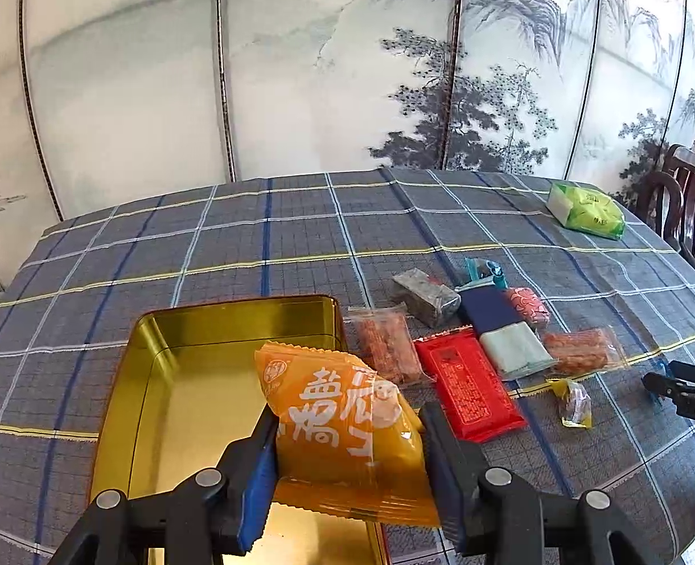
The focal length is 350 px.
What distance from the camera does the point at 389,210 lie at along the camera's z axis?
0.522 m

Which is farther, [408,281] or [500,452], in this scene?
[408,281]

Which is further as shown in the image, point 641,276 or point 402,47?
point 402,47

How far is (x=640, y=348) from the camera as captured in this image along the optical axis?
0.303 metres

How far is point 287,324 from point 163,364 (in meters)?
0.123

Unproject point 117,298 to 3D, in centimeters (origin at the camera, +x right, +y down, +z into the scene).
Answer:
(-27.8, 1.2, 35.8)

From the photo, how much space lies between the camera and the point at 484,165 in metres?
0.849

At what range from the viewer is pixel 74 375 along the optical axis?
26.7 centimetres

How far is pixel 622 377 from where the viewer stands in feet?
0.895

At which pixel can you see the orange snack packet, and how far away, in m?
[339,422], 0.090 m

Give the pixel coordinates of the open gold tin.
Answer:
(168, 365)

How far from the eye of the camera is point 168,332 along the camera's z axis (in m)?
0.283

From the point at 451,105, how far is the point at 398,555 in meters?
0.842

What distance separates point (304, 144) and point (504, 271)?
1.768 feet

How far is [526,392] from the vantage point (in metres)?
0.267

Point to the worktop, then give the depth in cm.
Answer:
[128, 252], 44.1 cm

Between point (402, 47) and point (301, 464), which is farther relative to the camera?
point (402, 47)

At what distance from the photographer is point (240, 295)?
14.24 inches

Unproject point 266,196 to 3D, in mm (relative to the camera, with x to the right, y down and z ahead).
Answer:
(-134, -144, 561)

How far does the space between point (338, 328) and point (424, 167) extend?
0.669m
